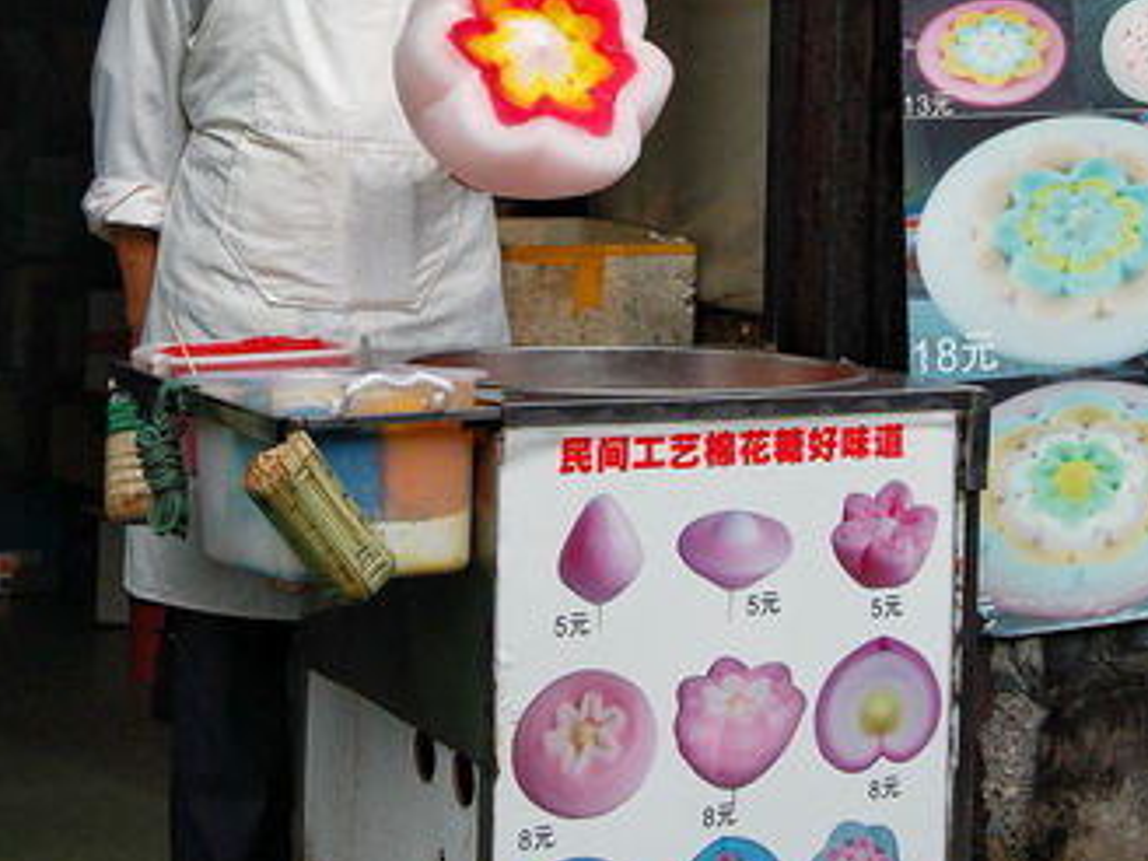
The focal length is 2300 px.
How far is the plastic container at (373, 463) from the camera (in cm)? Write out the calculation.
Edge pixels: (192, 476), (473, 476)
True size: about 37.6 cm
Size in the image = 473 - 192 = 281 px
Depth = focal length * true size / size in the image = 2300 * 37.6 / 281 = 307.8 cm
